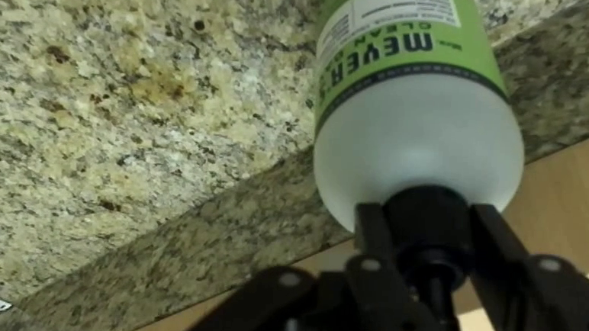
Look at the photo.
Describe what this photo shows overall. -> A bottle with a green label and a black neck is seen close up next to the edge of a speckled stone countertop. Black gripper parts are visible along the bottom of the view. A tan surface shows beyond the counter's edge.
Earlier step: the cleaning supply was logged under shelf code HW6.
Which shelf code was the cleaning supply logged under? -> The cleaning supply was logged under shelf code HW6.
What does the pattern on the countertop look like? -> It is speckled like granite, with beige, grey and dark brown flecks.
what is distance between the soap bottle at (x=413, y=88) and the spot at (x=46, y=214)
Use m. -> 0.302 metres
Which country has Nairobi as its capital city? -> Nairobi is the capital of Kenya.
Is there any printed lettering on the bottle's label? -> Yes, there is.
